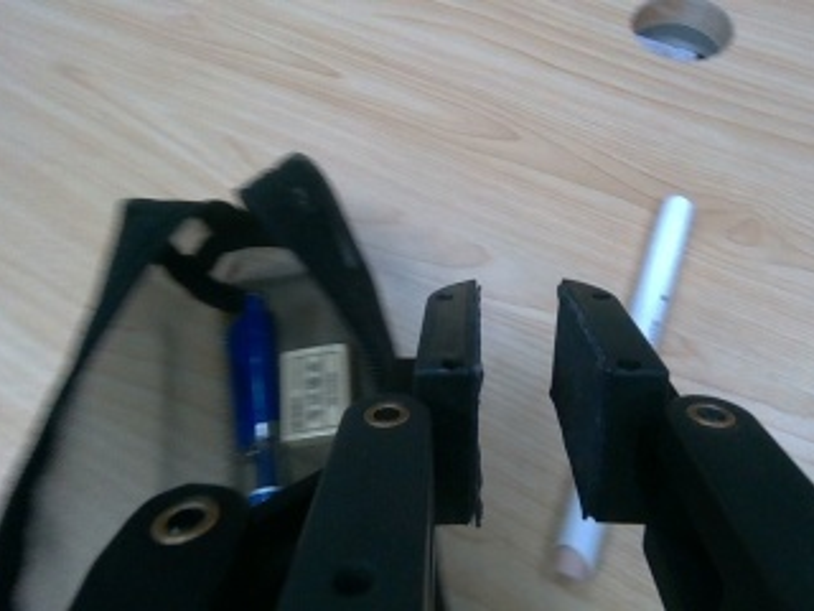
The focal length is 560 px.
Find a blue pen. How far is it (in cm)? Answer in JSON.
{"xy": [250, 337], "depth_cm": 20.6}
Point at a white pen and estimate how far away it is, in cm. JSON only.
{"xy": [581, 540], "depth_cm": 16.6}
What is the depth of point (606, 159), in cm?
24.3
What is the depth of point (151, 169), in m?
0.26
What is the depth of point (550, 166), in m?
0.24
